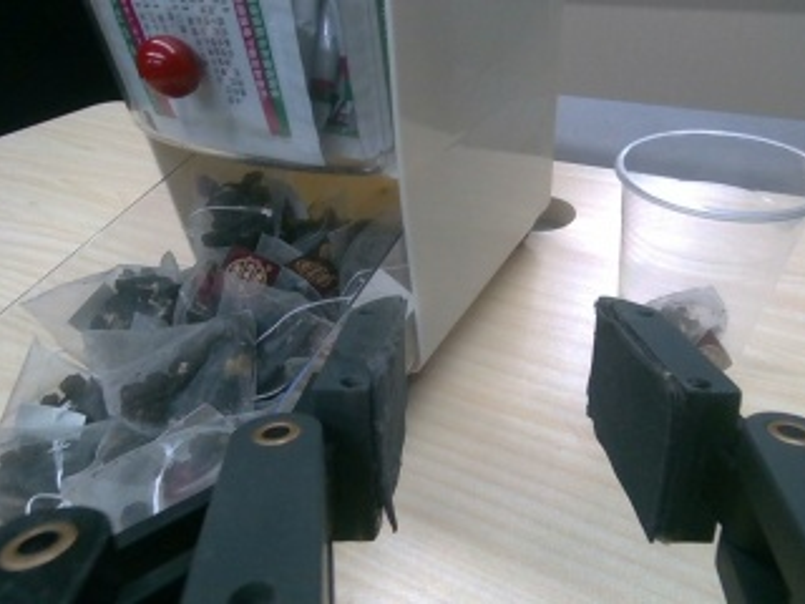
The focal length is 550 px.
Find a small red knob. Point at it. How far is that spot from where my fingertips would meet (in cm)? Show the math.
Where the fingertips would meet: pixel (492, 343), depth ≈ 11.2 cm
Small red knob: pixel (167, 59), depth ≈ 15.7 cm
Forward = object depth - fingertip depth = 15.7 - 11.2 = 4.5 cm
Right of the fingertips ≈ -9.0 cm
Down from the fingertips ≈ -7.9 cm
Distance = sqrt(forward^2 + right^2 + down^2) = sqrt(4.5^2 + (-9.0)^2 + (-7.9)^2) = 12.8 cm
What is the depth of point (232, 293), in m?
0.201
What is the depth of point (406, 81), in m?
0.158
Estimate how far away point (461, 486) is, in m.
0.202
